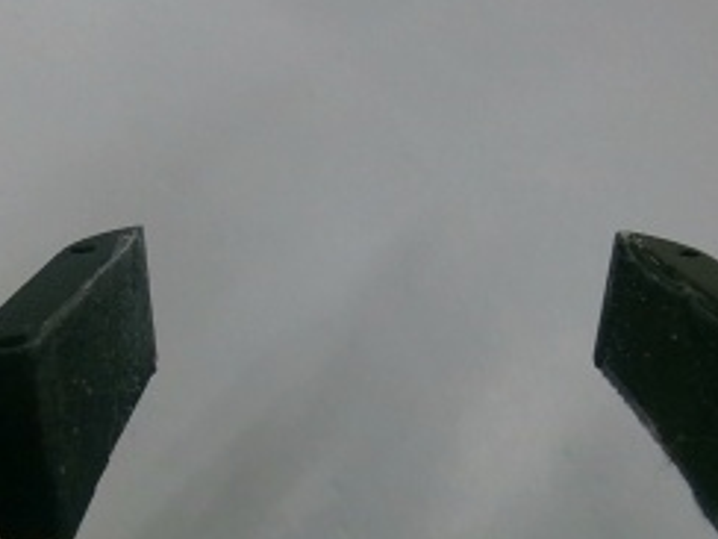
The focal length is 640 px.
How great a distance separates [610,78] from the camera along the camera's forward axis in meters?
0.220

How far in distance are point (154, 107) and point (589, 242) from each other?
139mm

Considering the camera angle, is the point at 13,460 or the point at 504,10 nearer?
the point at 13,460

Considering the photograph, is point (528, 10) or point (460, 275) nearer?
point (460, 275)

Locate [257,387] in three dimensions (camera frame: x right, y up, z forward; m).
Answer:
(-0.026, -0.030, 0.160)

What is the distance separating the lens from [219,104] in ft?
0.662

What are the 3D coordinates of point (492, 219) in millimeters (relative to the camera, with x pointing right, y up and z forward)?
(39, 15, 189)

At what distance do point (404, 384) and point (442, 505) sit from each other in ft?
0.100

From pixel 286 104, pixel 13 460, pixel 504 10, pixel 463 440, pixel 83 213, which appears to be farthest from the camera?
pixel 504 10

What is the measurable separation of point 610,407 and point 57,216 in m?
0.159

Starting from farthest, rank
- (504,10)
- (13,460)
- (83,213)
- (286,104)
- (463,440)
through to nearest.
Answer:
(504,10), (286,104), (83,213), (463,440), (13,460)

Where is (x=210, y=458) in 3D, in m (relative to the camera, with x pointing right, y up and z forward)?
(-0.036, -0.045, 0.150)

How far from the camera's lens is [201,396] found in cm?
15.7

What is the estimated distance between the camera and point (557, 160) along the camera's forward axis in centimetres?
20.2

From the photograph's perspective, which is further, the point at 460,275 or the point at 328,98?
the point at 328,98

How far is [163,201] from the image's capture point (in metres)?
0.183

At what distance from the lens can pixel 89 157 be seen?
189 mm

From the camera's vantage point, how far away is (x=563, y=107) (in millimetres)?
212

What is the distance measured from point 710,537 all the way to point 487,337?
0.069 meters

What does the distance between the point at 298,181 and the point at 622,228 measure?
97 millimetres

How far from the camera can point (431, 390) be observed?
163 millimetres

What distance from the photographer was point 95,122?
0.195 m

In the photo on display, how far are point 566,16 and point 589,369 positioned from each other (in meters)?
0.133
